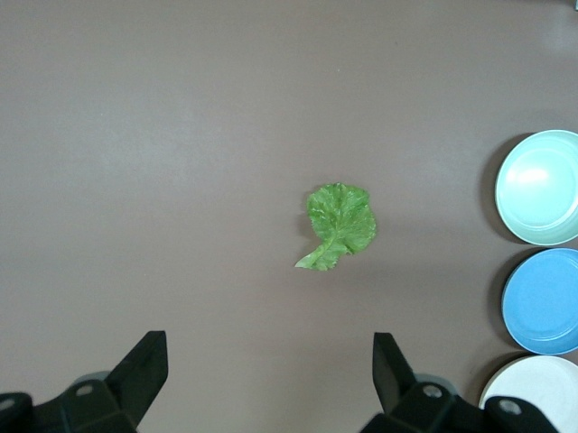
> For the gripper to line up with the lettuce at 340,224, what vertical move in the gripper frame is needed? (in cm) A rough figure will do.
2 cm up
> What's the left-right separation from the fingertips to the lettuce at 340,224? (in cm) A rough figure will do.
9 cm to the right
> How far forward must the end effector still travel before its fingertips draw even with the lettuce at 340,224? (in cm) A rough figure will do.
43 cm
